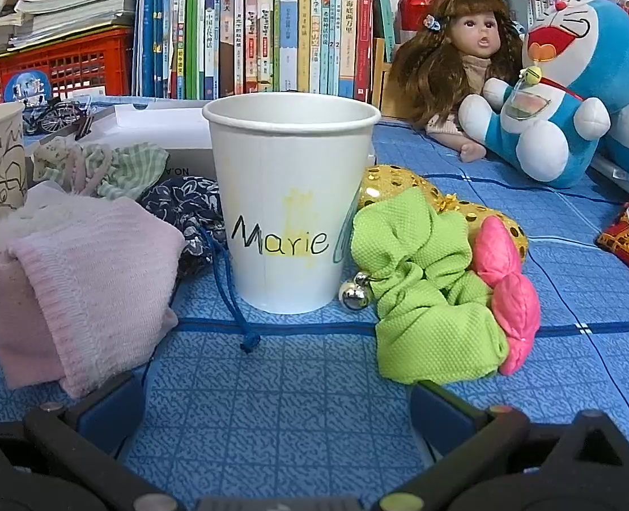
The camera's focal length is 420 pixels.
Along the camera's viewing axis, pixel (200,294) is 0.196m out.
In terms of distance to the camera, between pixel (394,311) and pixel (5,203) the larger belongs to pixel (5,203).
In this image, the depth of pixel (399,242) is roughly 0.170m.
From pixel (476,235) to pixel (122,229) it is 0.157m.
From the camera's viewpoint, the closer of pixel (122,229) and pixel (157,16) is pixel (122,229).
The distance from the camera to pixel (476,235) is 0.193m.
